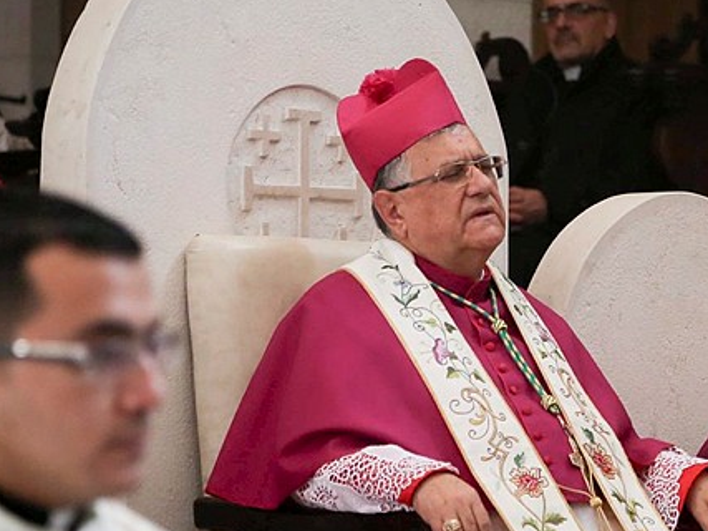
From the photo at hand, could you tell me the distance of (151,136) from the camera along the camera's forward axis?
782 cm

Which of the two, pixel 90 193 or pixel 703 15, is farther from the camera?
pixel 703 15

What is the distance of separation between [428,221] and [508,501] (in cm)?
88

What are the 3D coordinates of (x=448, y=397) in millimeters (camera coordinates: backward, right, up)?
(-7720, 200, -280)

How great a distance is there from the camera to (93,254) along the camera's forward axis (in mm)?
1972

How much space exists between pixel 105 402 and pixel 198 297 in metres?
5.94

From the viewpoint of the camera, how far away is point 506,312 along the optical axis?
840 centimetres

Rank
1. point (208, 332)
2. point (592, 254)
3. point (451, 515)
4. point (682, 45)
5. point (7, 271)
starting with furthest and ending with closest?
point (682, 45) → point (592, 254) → point (208, 332) → point (451, 515) → point (7, 271)

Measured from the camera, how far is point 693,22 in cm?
1868

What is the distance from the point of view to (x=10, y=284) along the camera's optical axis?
1.90 metres

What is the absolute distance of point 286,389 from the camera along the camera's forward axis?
7.62m

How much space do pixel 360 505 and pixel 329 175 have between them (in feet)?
6.11

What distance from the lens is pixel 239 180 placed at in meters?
8.30

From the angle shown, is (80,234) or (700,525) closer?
(80,234)

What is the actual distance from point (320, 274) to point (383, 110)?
1.65 feet

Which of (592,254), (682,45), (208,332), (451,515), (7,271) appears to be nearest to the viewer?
(7,271)

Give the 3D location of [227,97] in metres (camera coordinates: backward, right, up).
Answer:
(-8.23, -0.28, 0.38)

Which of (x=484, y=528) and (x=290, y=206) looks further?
(x=290, y=206)

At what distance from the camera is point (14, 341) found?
187 centimetres

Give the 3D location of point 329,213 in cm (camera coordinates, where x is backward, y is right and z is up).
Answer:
(-884, -6, 13)

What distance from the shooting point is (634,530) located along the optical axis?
7.72 m

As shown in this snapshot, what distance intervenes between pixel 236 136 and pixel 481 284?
2.14 ft

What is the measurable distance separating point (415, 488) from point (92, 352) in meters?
4.92
